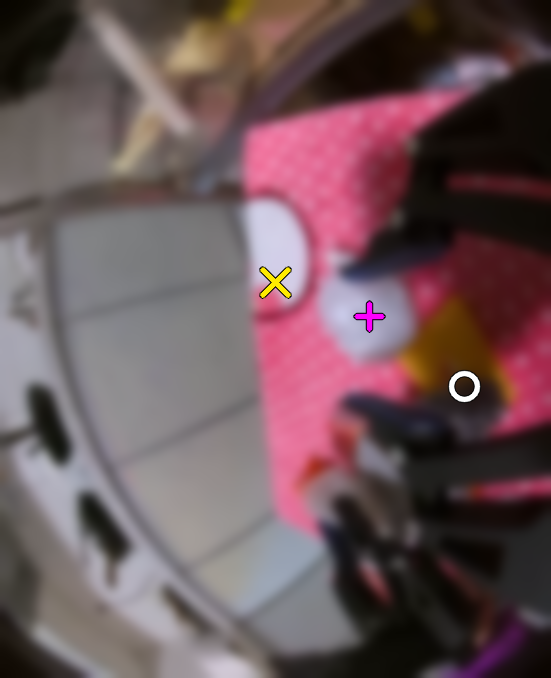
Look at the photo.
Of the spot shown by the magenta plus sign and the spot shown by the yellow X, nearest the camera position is the spot shown by the magenta plus sign.
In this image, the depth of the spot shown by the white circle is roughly 4.2 in.
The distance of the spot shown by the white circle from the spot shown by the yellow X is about 6.7 in.
